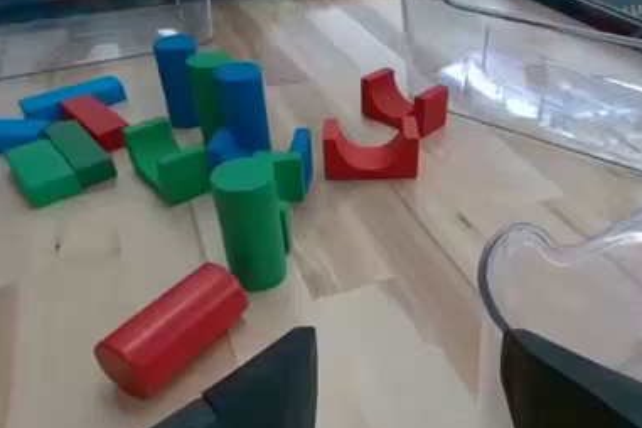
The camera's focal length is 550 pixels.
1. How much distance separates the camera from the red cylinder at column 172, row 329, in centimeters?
It's 22.8 centimeters away.
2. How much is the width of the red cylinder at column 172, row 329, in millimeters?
Probably around 32 millimeters.
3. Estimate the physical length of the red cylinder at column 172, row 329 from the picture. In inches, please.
2.6 inches, roughly.
